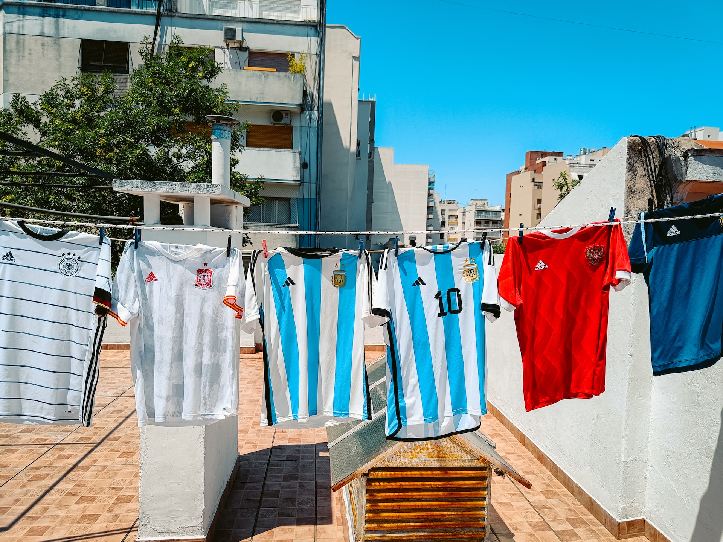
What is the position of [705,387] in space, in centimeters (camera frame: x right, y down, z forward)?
(307, 104, 414)

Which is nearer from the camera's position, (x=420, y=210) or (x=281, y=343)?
(x=281, y=343)

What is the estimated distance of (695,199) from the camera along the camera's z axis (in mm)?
4922

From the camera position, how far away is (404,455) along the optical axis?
3838mm

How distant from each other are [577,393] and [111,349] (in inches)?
454

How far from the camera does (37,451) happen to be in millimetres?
6395

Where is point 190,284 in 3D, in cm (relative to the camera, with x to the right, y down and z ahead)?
(-132, 10, 359)

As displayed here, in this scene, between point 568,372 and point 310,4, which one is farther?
point 310,4

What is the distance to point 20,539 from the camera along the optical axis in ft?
14.7

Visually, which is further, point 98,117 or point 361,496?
point 98,117

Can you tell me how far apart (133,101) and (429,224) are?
134 feet

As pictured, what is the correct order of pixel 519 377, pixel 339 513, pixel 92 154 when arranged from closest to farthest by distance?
pixel 339 513 < pixel 519 377 < pixel 92 154

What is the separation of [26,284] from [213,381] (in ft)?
4.99

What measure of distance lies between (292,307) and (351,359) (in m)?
0.62

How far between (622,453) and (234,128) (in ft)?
40.1

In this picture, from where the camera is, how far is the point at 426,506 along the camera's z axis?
3.83 meters

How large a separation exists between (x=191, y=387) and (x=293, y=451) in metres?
3.66

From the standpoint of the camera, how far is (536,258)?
12.0 ft

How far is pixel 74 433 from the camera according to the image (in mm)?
7008

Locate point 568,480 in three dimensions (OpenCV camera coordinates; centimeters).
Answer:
(255, 258, 570)

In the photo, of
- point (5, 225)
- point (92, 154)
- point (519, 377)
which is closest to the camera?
point (5, 225)

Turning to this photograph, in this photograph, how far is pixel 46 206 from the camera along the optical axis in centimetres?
1070

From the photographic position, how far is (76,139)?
34.8ft
